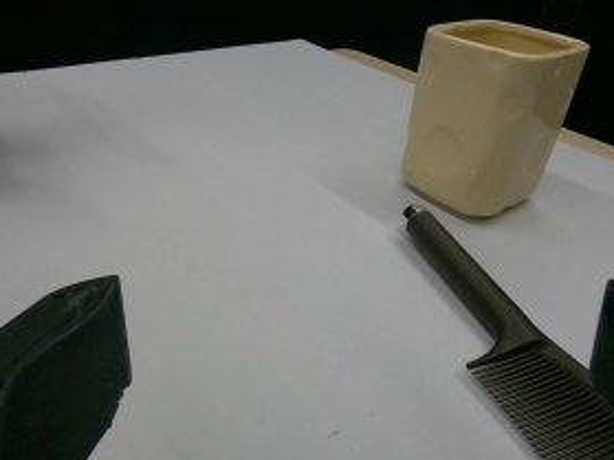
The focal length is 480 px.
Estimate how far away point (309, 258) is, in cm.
28.4
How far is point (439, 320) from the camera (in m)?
0.249
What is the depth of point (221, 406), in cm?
20.0
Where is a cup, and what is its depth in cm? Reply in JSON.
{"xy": [498, 67], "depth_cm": 26.5}
